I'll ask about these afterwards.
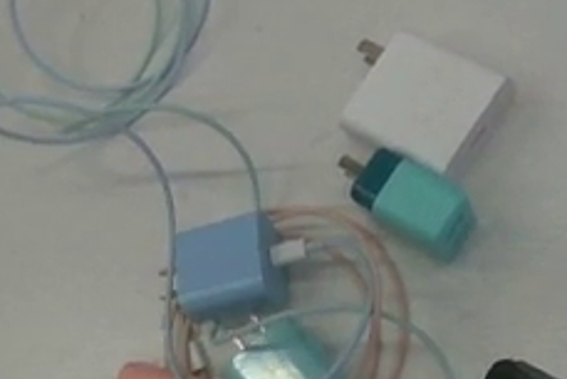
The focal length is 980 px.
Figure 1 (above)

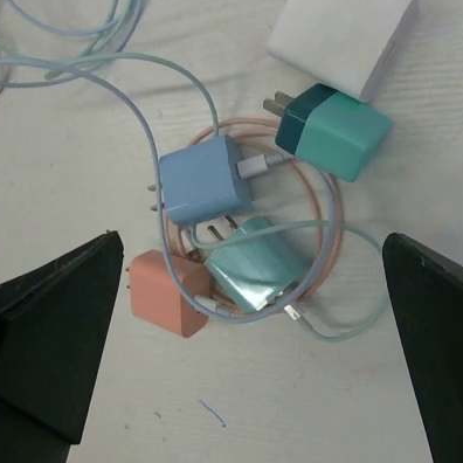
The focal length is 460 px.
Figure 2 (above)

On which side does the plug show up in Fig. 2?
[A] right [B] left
[A]
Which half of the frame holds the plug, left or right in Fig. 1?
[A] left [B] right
[B]
